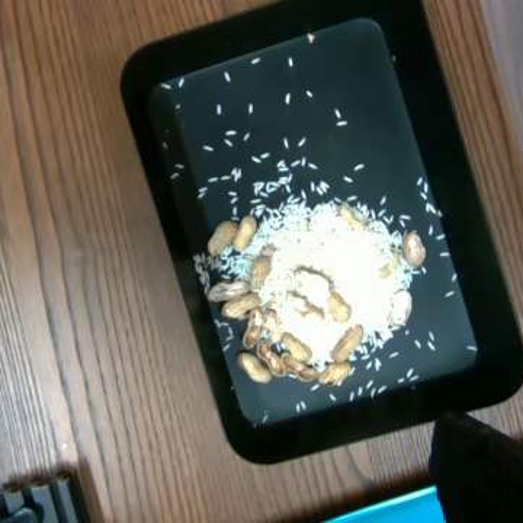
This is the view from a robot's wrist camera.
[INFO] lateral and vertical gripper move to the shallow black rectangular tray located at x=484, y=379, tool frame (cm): 18.3 right, 13.5 down
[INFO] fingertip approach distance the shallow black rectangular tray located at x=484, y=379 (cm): 17.5
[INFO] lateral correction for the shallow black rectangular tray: right
